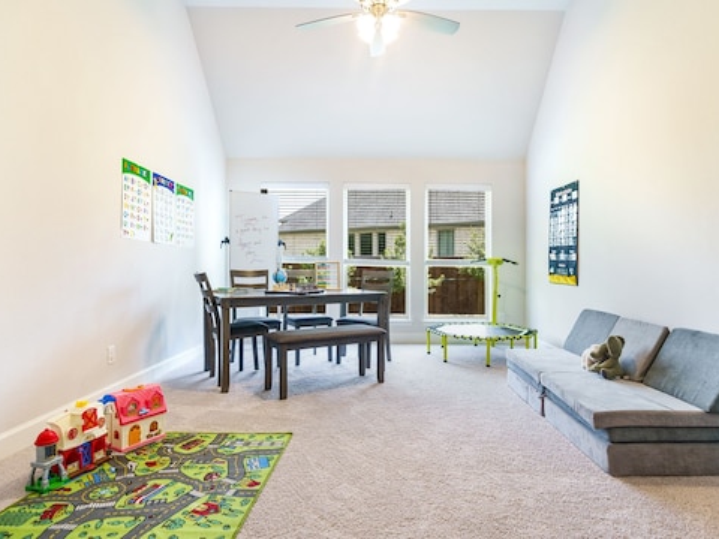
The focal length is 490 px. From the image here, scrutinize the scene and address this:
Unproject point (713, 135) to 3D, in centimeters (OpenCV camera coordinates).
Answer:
(199, -75, 261)

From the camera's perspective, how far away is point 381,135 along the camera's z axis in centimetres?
588

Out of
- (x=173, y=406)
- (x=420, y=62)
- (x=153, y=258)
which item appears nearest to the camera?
(x=173, y=406)

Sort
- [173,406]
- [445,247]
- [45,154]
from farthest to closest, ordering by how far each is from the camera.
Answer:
[445,247]
[173,406]
[45,154]

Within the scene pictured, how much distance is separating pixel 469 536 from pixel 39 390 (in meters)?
2.48

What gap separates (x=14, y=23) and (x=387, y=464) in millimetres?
2970

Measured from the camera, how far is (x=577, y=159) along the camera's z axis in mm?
4431

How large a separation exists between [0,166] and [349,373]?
2.99m

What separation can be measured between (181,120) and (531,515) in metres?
4.47

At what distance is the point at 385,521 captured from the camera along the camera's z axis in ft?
6.23

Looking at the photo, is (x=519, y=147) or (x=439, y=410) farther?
(x=519, y=147)

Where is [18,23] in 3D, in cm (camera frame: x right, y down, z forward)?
(-177, -129, 265)

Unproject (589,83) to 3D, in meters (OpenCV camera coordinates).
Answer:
(2.04, -1.65, 4.17)

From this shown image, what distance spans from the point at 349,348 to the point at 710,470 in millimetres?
4024

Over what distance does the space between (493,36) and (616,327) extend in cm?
314

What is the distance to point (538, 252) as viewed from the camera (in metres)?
5.52

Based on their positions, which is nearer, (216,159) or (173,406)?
(173,406)

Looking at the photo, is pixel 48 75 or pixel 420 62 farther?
pixel 420 62

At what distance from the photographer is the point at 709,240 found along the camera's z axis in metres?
2.67

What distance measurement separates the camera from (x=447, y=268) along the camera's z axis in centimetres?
630

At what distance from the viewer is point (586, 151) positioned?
424 centimetres

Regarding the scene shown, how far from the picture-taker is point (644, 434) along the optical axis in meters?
2.29

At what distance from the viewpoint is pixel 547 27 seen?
4.79m
